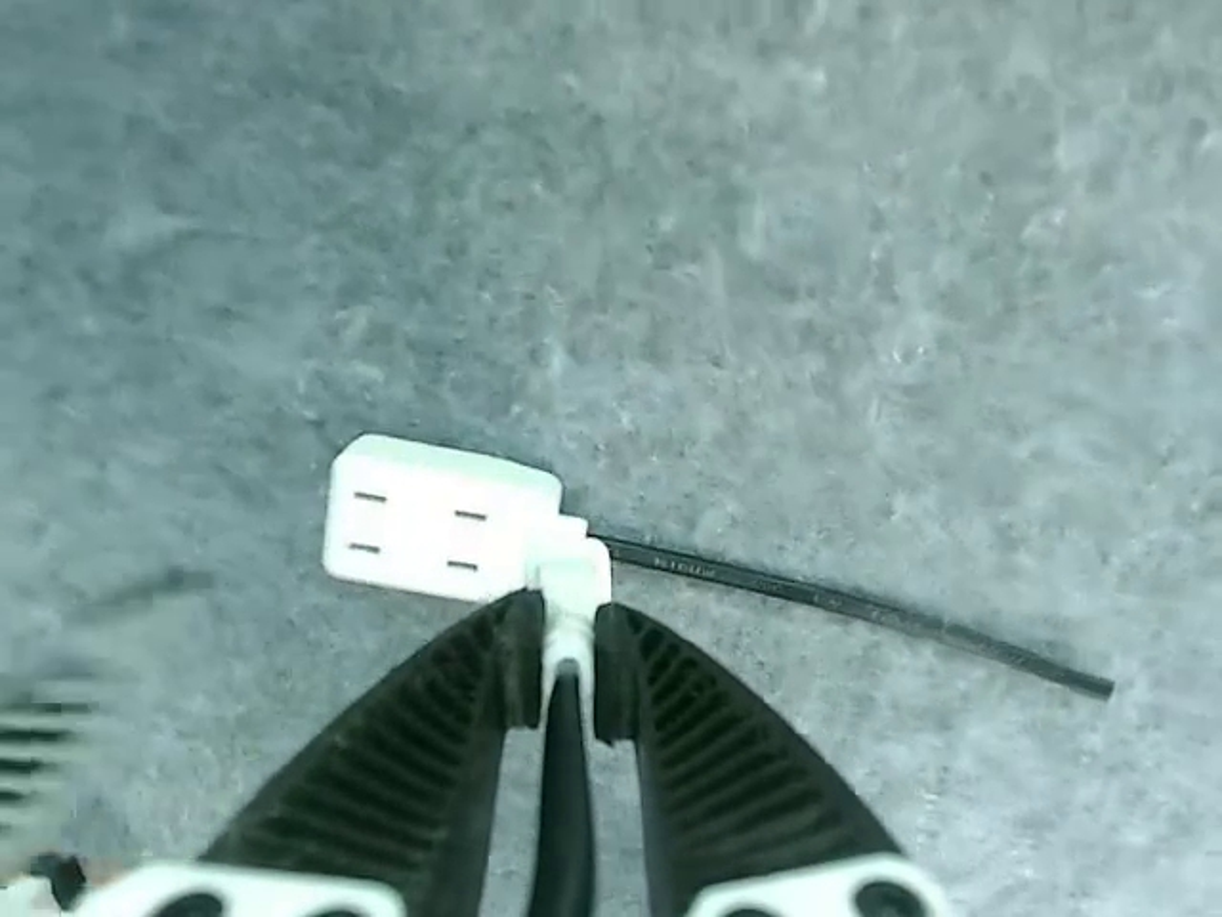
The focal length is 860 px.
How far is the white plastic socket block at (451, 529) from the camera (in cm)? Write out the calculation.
True size: about 3.2 cm
Edges: (440, 595), (466, 452)
Apparent size = sqrt((466 - 440)^2 + (595 - 452)^2) = 145 px
Distance from the camera = focal length * true size / apparent size = 860 * 3.2 / 145 = 19.0 cm
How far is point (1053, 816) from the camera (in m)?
0.215
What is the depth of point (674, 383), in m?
0.193
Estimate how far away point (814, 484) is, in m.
0.197
